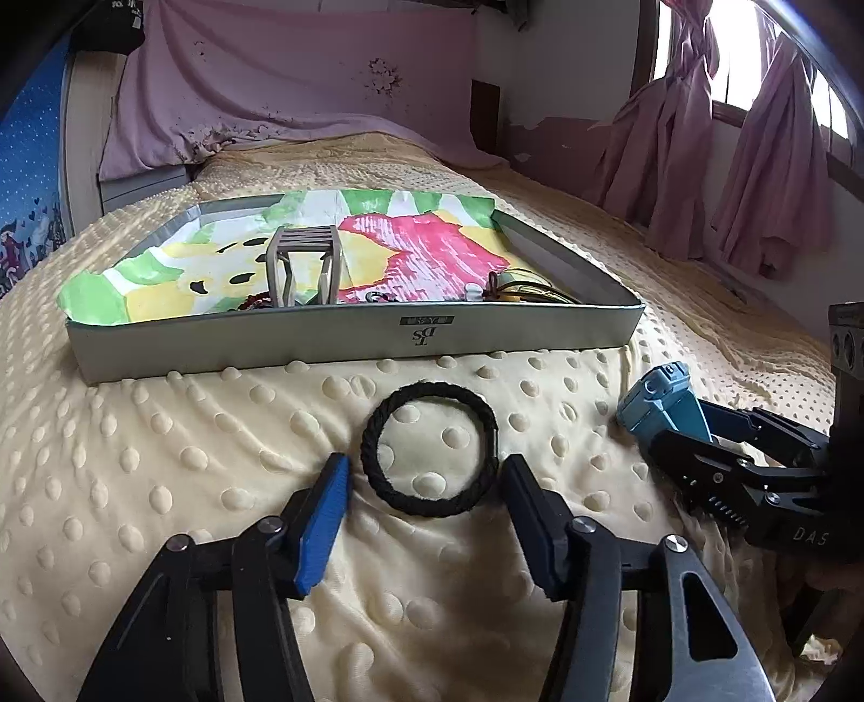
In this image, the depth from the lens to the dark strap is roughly 10 cm.
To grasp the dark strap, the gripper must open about 5 cm.
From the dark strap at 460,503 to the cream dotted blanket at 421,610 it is 4 cm.
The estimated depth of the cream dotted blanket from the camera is 8 cm.
